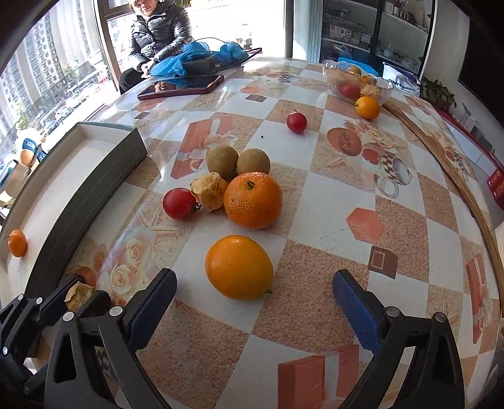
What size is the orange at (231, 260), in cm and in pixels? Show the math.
Physical size ≈ 3.7 cm
Endpoints: (216, 241), (261, 295)
Size in pixels = √((261 − 216)² + (295 − 241)²) = 70 px
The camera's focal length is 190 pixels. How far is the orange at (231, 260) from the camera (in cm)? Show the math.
Depth = focal length × physical size ÷ size in pixels = 190 × 3.7 ÷ 70 = 10.0 cm
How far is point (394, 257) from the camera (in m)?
0.116
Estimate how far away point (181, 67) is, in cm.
28.2
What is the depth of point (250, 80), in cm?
27.6
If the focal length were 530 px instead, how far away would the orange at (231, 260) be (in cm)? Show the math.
Depth = focal length × physical size ÷ size in pixels = 530 × 3.7 ÷ 70 = 28.0 cm
